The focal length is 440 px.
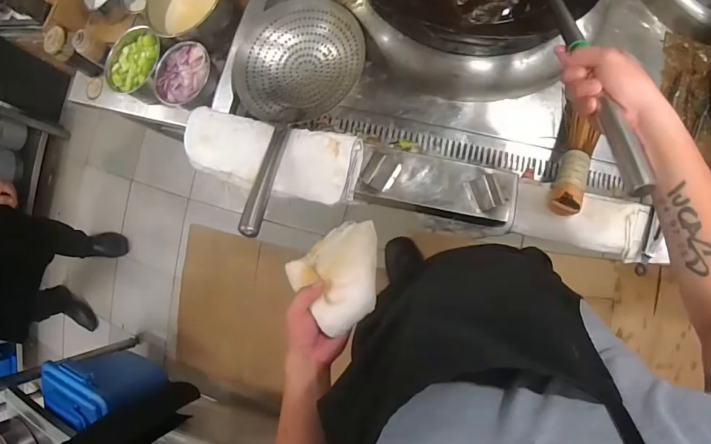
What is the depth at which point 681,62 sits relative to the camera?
0.665m

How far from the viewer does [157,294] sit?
61.28 inches

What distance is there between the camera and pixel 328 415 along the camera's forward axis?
348 mm

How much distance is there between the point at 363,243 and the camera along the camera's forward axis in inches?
23.90

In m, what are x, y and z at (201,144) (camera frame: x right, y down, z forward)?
(-0.268, -0.123, 0.718)

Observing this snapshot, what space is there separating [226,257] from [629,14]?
1.408 metres

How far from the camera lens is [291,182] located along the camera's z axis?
706mm

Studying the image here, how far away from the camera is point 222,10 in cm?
75.0

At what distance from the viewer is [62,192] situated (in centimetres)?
154.7

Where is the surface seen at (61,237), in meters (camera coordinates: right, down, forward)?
(-1.195, 0.103, 1.484)

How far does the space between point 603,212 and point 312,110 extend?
1.710 feet

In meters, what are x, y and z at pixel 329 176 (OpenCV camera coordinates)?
(-0.041, -0.070, 0.689)

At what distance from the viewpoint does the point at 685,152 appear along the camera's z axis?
0.326m

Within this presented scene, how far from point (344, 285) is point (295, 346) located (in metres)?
0.104

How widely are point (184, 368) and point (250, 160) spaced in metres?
1.083

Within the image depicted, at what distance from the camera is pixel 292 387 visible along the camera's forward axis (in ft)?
1.769
